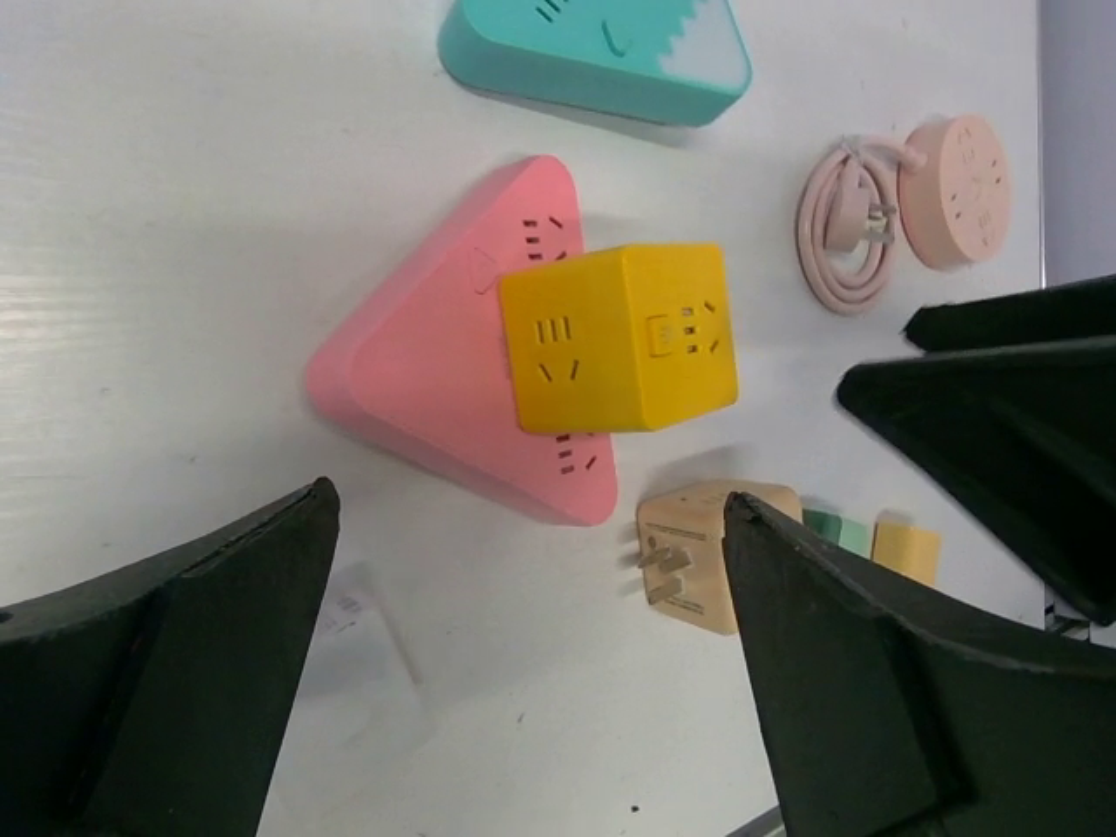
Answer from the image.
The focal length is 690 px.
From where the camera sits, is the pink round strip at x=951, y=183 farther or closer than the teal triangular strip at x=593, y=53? Farther.
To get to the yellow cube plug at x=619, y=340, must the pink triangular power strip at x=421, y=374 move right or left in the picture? Right.
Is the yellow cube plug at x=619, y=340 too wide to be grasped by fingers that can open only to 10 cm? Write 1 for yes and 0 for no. 0
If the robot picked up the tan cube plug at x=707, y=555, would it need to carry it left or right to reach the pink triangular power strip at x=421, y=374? Left.
